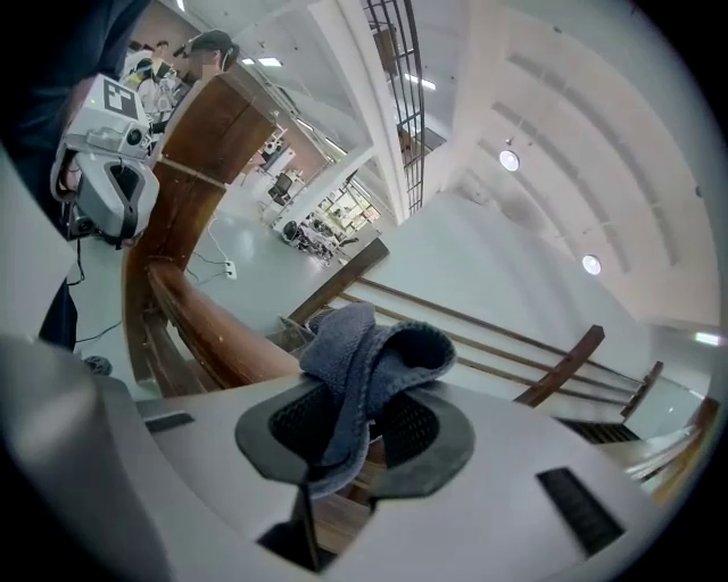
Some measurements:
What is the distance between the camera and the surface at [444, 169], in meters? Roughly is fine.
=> 4.31 m
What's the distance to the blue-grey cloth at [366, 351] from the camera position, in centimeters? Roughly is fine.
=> 9 cm
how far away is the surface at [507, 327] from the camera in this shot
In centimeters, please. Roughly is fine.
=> 115 cm
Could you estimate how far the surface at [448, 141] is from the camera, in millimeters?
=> 3297 mm
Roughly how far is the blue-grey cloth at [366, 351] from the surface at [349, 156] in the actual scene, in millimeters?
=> 3394 mm
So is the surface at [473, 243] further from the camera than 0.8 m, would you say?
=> yes
